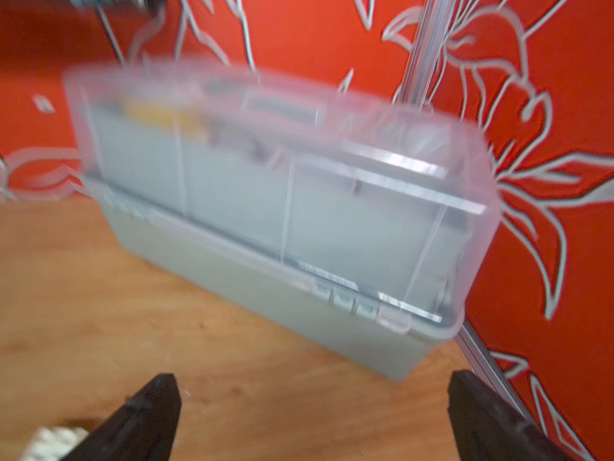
Input: Is the white brick seen at (x=45, y=450) beyond where the jaws end up after a 30 mm advance along their pointing direction? (yes/no)
Output: Yes
Input: In this wrist-cam shot, is the white brick seen at (x=45, y=450) on the left or the right side of the fingers?
Output: Left
Input: For the gripper to line up with the white brick seen at (x=45, y=450), what vertical move in the gripper's frame is needed? No need to be exact.
Output: Down: 145 mm
